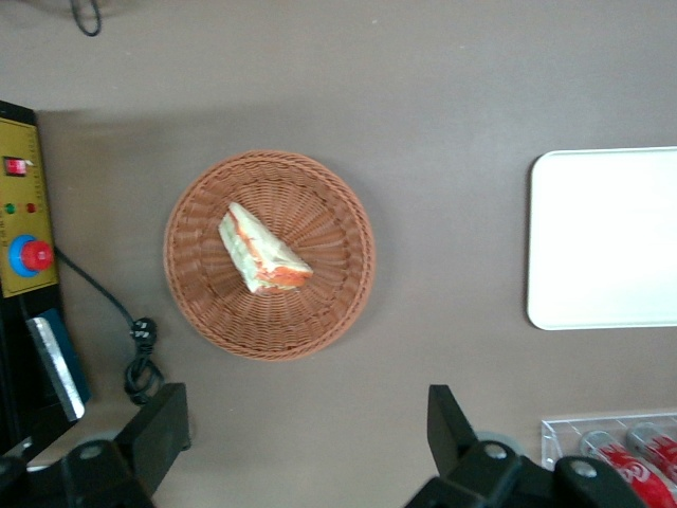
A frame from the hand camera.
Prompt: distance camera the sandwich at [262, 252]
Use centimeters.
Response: 52.6

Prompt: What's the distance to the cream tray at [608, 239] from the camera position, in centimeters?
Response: 60.5

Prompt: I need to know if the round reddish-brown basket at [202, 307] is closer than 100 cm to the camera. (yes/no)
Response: Yes

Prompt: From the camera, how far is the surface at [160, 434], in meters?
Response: 0.126

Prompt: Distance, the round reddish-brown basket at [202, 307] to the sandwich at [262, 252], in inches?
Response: 5.8

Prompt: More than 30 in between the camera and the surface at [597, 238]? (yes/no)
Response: No

